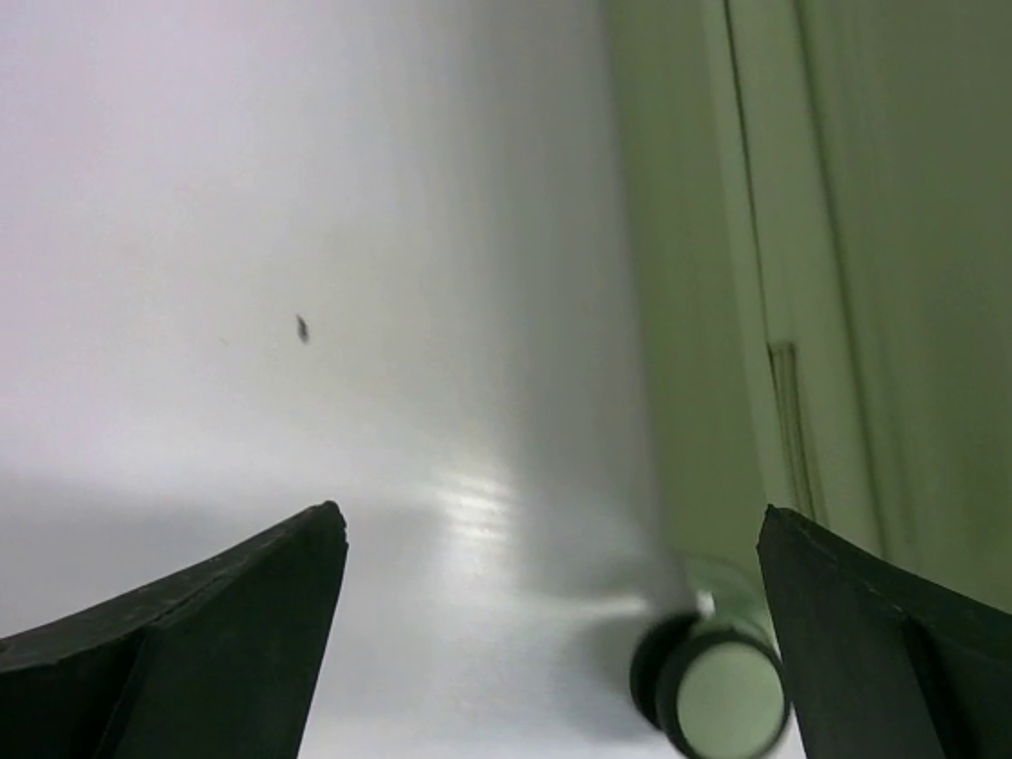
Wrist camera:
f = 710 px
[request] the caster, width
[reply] 66 millimeters
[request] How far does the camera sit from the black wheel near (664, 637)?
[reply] 308 millimeters
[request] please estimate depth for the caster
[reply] 275 millimeters
